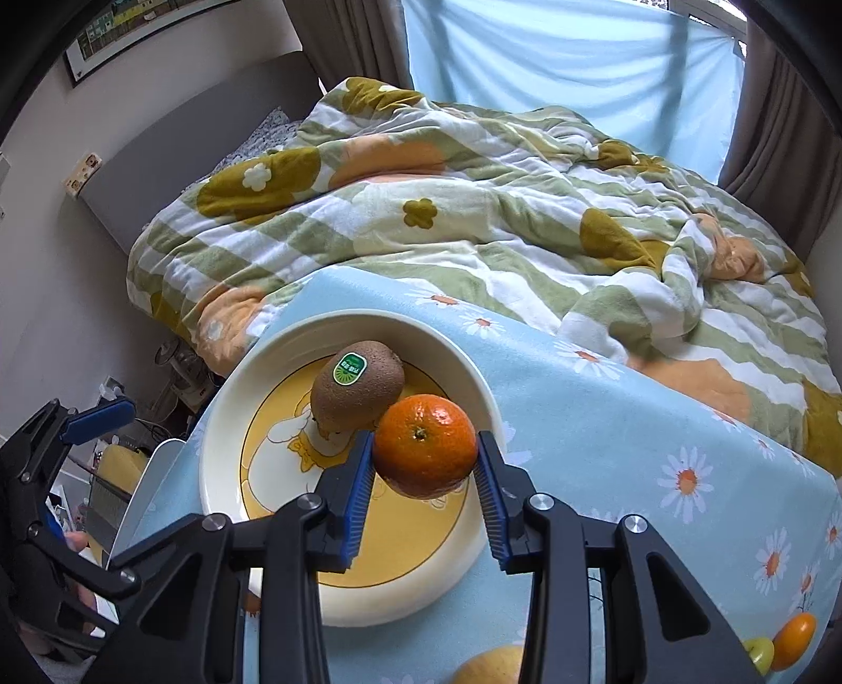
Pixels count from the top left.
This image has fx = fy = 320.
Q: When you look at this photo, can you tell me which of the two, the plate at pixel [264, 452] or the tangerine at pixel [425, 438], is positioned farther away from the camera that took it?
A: Farther: the plate
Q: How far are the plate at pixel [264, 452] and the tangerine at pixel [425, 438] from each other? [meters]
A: ~0.162m
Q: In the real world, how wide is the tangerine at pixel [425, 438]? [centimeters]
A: 3.5cm or so.
